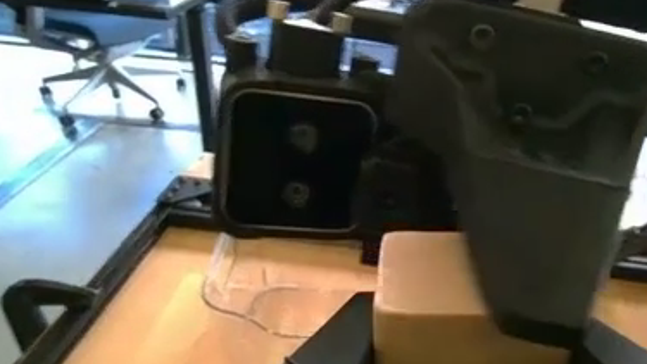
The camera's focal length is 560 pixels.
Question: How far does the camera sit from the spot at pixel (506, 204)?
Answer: 3.9 inches.

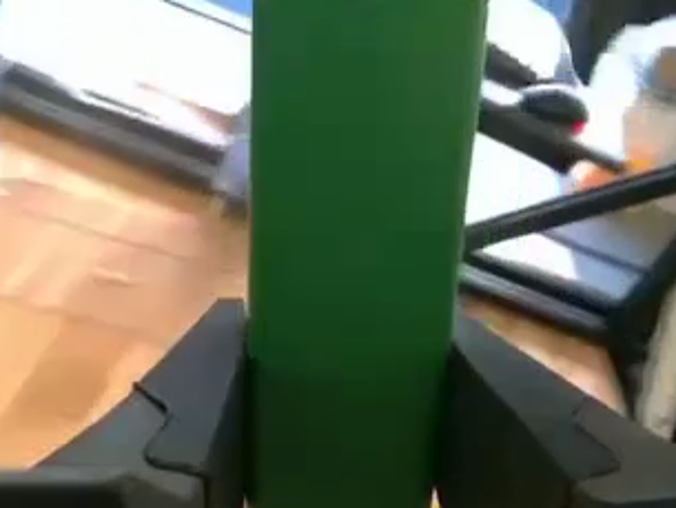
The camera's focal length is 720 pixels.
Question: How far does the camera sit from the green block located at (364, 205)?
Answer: 3.3 inches.

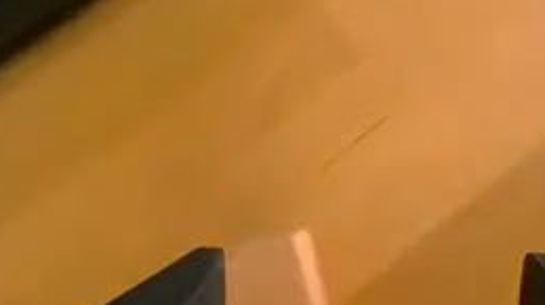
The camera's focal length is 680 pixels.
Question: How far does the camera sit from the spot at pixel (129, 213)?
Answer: 6.7 inches.

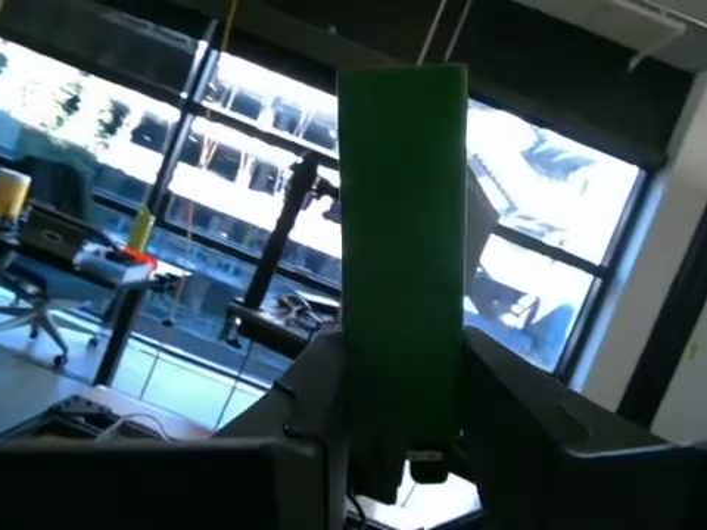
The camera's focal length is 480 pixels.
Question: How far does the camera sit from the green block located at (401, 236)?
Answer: 3.6 inches.

